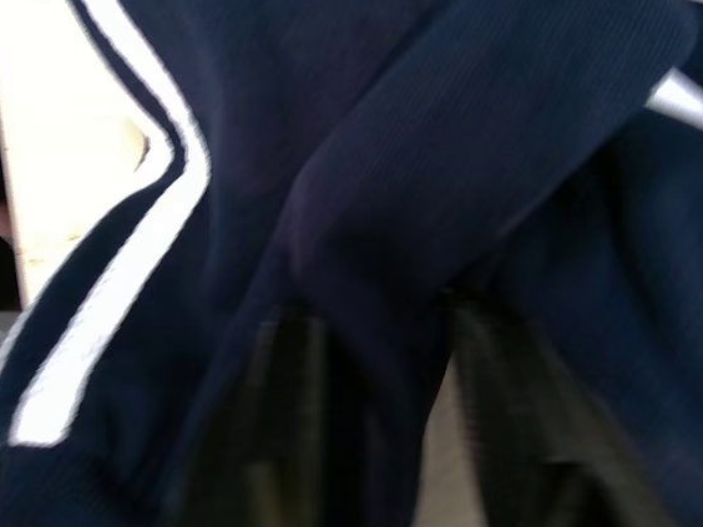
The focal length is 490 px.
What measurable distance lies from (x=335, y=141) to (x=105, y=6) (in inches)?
2.27

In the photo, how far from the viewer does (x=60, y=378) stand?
0.272 ft

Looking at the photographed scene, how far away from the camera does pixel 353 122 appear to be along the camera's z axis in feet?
0.25

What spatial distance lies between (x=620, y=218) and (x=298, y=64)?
6.2cm

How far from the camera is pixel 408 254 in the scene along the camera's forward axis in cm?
8.2

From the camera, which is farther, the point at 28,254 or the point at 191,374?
the point at 28,254

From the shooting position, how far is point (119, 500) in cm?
7.5

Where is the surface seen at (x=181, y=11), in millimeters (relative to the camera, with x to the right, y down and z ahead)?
(-30, -44, 86)

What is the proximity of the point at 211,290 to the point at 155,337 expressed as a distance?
0.043ft

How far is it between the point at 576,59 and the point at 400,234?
3.6 centimetres

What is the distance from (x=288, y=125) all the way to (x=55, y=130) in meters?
0.13

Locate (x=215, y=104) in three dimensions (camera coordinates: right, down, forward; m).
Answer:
(-0.025, -0.029, 0.090)

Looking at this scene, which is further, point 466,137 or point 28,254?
point 28,254

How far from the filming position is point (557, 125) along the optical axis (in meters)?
0.07

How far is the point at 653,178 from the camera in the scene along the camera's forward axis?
84 millimetres

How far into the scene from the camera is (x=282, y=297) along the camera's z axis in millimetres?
84

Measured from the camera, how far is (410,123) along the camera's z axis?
0.07m

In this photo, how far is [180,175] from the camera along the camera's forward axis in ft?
0.34

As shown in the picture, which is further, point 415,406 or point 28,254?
point 28,254

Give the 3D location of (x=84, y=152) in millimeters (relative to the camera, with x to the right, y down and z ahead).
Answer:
(-91, -38, 164)
